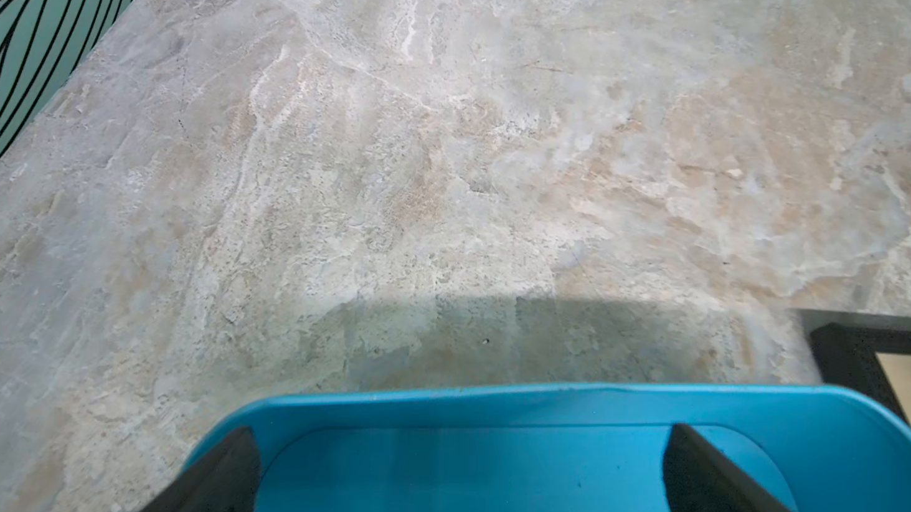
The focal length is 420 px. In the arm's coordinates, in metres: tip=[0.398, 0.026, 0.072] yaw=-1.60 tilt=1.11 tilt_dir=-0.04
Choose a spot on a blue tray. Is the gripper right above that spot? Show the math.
Blue tray: pixel (512, 473)
Spot straight below the gripper: (454, 478)
Gap right in the picture ≈ 0.020 m
Gap up in the picture ≈ 0.002 m
Picture right, in the arm's axes = (cos(yaw), sin(yaw)) = (cos(-1.60), sin(-1.60)) = (-0.029, -1.000)
Picture up, in the arm's axes = (-sin(yaw), cos(yaw)) = (1.000, -0.029)
Move = gap right × picture right + gap up × picture up = 0.020 × (-0.029, -1.000) + 0.002 × (1.000, -0.029) = (0.001, -0.020) m
New position = tip + move = (0.398, 0.026) + (0.001, -0.020) = (0.399, 0.006) m
Distance to move = √(0.001² + (-0.020)²) = 0.02002 m
Lined up (within 0.02 m)? 0.02002 ≥ 0.02, so no
